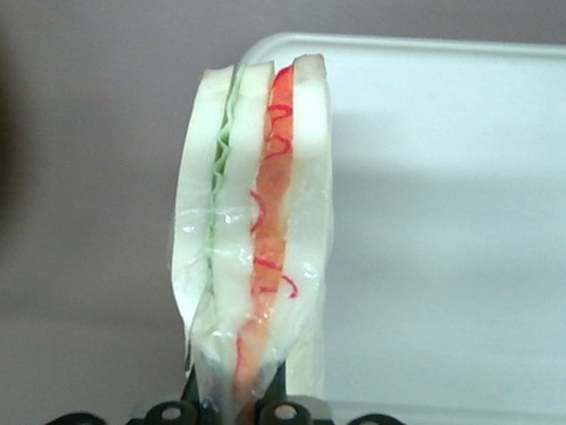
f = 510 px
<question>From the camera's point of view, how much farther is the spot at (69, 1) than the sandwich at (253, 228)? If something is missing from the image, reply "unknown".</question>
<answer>About 6.2 in.</answer>
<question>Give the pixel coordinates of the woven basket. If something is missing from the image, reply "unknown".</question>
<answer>unknown</answer>
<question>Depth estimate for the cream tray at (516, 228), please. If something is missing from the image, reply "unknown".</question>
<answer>Its depth is about 12.9 in.</answer>
